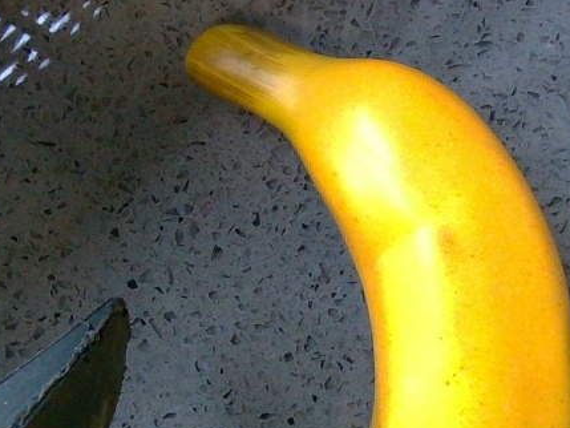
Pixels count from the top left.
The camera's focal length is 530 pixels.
Seen from the camera, pixel <271, 391> lies at a depth of 12cm.
Relative to the camera, pixel <283, 4> sits at a depth of 13cm.
Pixel <509, 340> sits 9cm from the camera.
In this image, the depth of pixel <336, 294> is roughly 12cm.
The distance between the camera and pixel <451, 217> comes out to 9cm.
The front-to-back separation from pixel <87, 407> back to pixel <56, 237> is 4cm.
